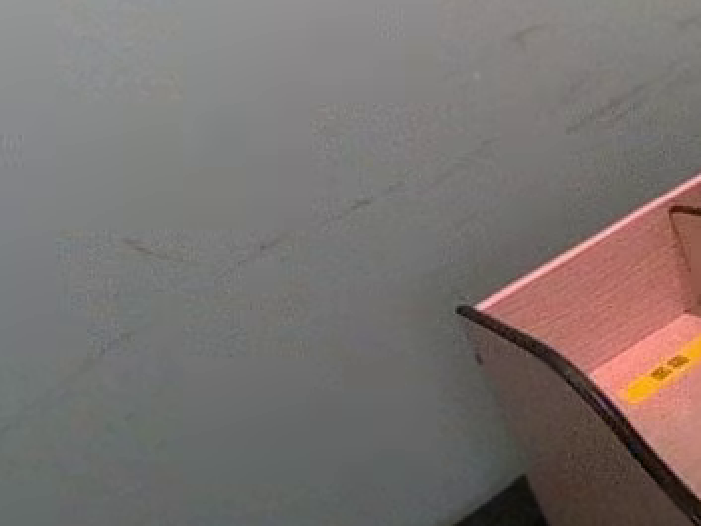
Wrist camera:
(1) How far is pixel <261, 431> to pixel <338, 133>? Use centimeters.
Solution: ~15.5 cm
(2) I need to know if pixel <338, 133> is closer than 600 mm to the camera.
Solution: Yes
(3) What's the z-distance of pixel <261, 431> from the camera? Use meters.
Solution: ~0.411 m
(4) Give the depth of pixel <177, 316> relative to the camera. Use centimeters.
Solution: ~38.5 cm
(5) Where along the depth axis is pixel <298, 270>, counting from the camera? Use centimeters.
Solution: ~39.3 cm
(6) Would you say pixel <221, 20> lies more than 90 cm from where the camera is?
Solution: No
